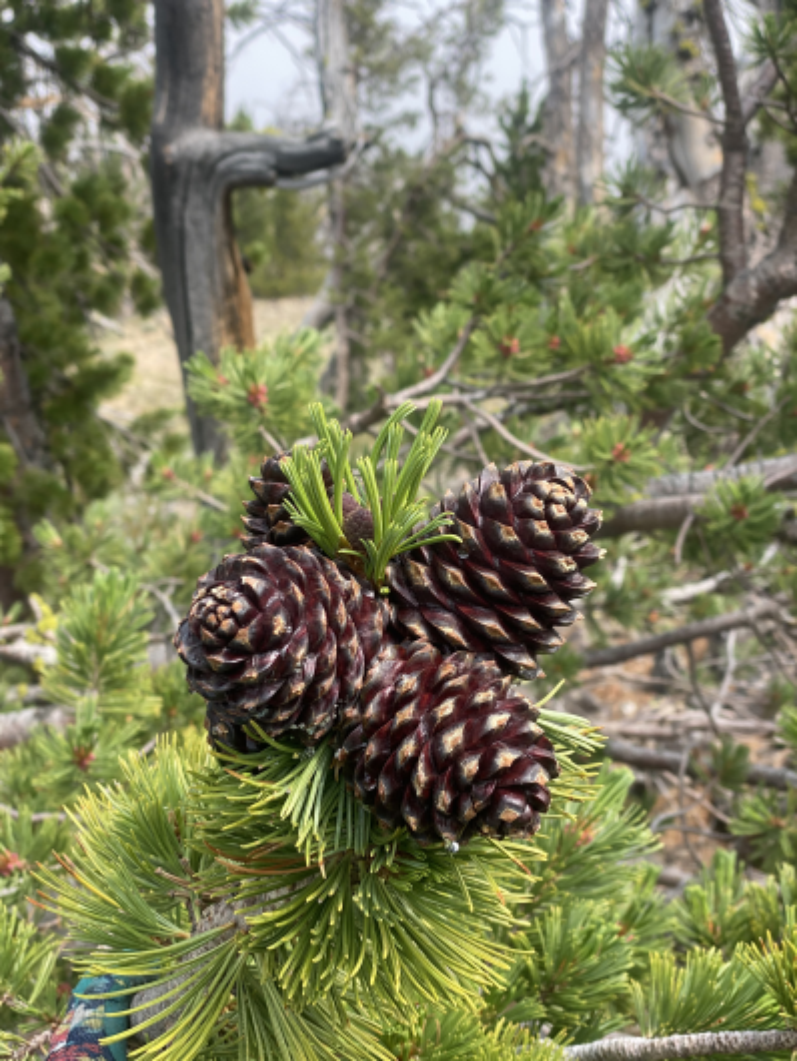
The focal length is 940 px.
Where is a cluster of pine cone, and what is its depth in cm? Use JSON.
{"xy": [403, 647], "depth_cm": 28.5}
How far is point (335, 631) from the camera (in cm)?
27.0
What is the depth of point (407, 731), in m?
0.260
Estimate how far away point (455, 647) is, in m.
0.290
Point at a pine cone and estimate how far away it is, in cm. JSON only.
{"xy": [445, 747], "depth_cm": 25.2}
